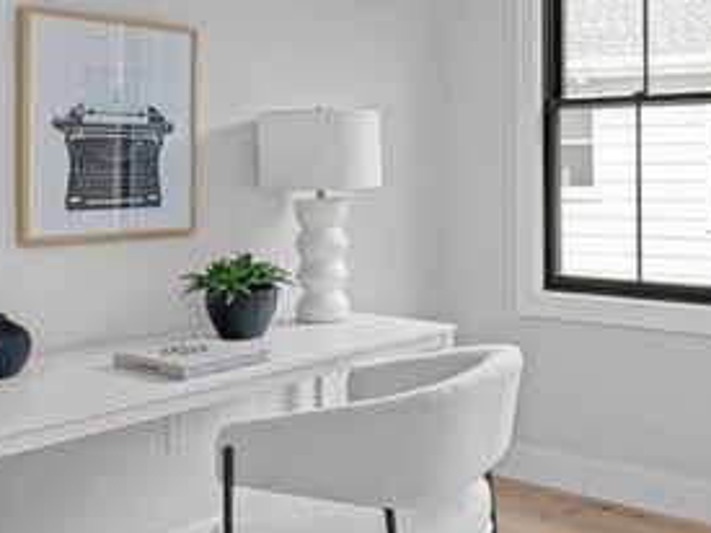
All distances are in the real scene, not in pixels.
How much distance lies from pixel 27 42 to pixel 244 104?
740 millimetres

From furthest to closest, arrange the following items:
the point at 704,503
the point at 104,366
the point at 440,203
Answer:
the point at 440,203
the point at 704,503
the point at 104,366

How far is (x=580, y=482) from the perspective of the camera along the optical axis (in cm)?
367

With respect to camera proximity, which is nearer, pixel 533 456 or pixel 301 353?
pixel 301 353

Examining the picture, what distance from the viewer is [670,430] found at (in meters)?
3.38

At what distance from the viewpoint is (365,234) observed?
373cm

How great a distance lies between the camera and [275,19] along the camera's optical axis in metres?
3.33

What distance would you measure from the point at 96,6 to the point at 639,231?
6.57 feet

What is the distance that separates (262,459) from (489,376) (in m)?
0.51

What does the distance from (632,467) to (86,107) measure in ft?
7.36

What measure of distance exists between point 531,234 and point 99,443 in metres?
1.71

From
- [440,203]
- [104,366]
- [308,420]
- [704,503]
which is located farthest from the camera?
[440,203]

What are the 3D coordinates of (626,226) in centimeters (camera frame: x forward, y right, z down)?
(352, 103, -15)

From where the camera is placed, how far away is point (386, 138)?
3.78 metres

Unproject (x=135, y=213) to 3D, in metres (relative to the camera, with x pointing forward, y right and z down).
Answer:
(3.01, -0.64, -0.17)

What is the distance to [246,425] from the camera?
2131 millimetres

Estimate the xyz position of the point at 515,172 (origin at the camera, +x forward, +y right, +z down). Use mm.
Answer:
(3776, 644, -377)

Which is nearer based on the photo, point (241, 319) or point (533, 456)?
point (241, 319)

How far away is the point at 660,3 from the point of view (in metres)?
3.33

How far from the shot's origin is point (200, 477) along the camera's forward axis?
328 centimetres

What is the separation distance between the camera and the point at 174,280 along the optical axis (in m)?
3.14

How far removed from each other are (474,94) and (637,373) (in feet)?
4.32

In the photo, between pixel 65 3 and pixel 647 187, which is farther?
pixel 647 187
